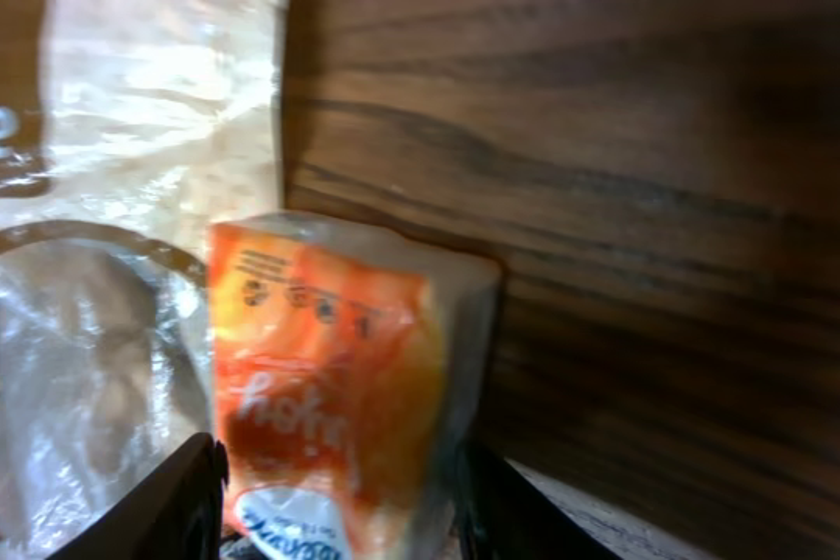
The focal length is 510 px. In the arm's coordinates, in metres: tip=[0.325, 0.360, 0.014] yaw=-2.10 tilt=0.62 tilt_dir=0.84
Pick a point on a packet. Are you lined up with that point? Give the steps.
Packet: pixel (352, 308)
Going straight down, the gripper lands at: (349, 463)
Error right in the picture ≈ 0.005 m
Error up in the picture ≈ 0.035 m
Picture right, in the arm's axes = (cos(yaw), sin(yaw)) = (cos(-2.10), sin(-2.10)) = (-0.505, -0.863)
Picture up, in the arm's axes = (-sin(yaw), cos(yaw)) = (0.863, -0.505)
Move = error right × picture right + error up × picture up = 0.005 × (-0.505, -0.863) + 0.035 × (0.863, -0.505) = (0.028, -0.022) m
Goal = tip + move = (0.325, 0.360) + (0.028, -0.022) = (0.353, 0.338) m
Length of the move = √(0.028² + (-0.022)²) = 0.036 m
Lined up (within 0.02 m)? 0.036 ≥ 0.02, so no
